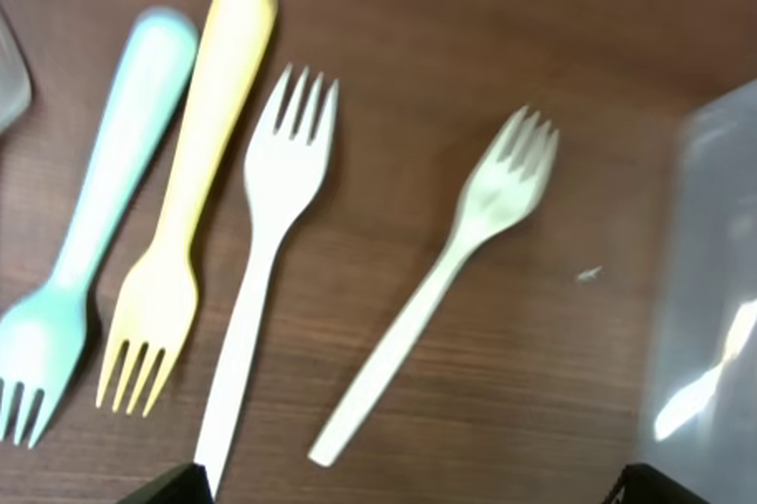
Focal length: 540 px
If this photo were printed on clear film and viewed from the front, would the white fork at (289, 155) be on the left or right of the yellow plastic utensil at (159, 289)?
right

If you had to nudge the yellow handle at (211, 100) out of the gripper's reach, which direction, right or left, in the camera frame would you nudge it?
left

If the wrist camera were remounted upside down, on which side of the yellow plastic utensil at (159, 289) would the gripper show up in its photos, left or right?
left

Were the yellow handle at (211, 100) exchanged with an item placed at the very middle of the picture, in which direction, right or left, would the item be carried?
left

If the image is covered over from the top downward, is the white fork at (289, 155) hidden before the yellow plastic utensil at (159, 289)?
yes

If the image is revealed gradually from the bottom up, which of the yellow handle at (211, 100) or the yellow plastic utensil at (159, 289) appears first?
the yellow plastic utensil

